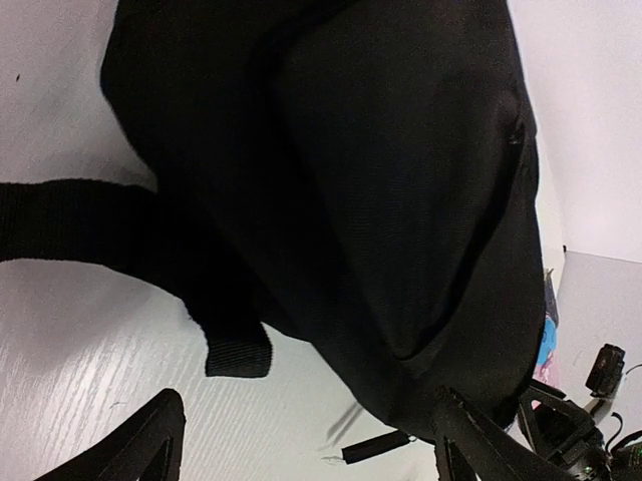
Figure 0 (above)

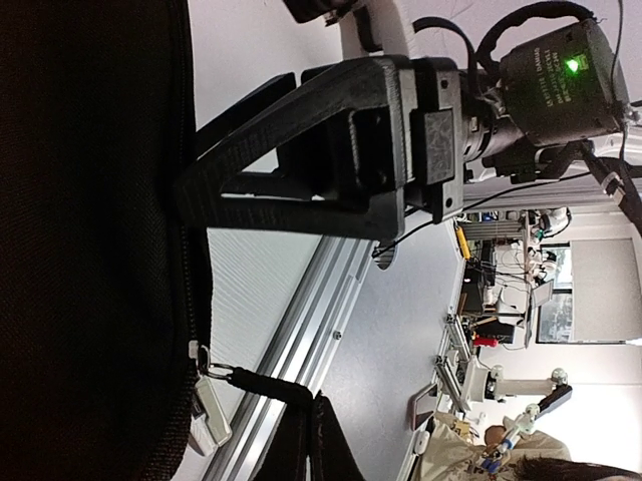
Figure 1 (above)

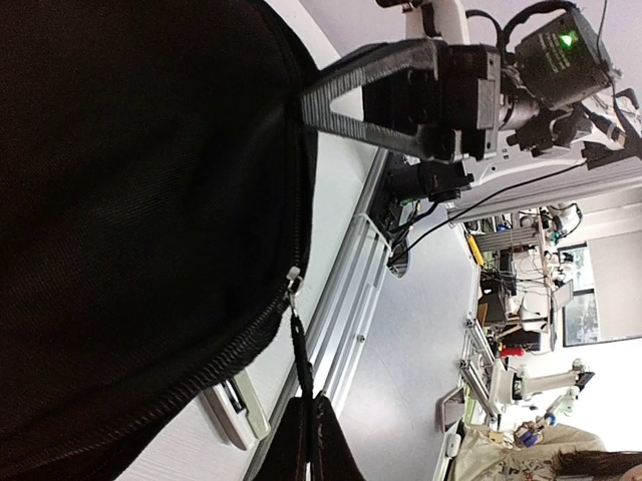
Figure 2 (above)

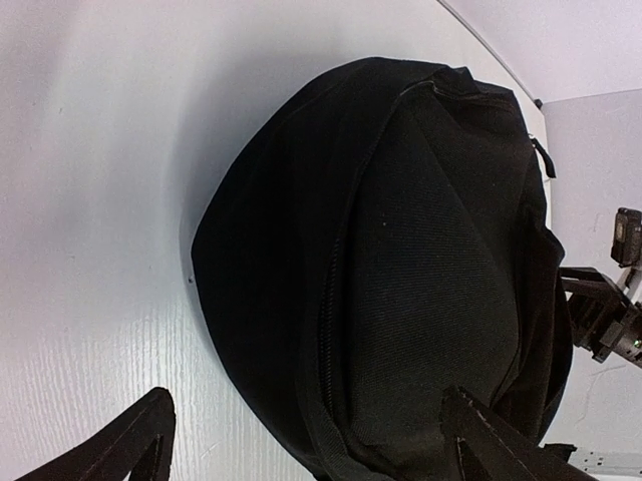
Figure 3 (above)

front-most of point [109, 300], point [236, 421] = point [109, 300]
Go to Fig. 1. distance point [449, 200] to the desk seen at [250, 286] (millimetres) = 255
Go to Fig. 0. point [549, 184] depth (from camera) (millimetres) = 551
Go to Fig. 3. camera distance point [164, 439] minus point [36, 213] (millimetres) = -55
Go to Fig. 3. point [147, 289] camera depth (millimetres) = 174
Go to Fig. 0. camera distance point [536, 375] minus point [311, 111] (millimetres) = 243
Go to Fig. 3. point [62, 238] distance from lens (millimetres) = 146
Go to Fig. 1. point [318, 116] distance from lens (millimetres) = 103
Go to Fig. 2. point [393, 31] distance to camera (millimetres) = 537
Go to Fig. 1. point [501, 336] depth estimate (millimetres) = 3859
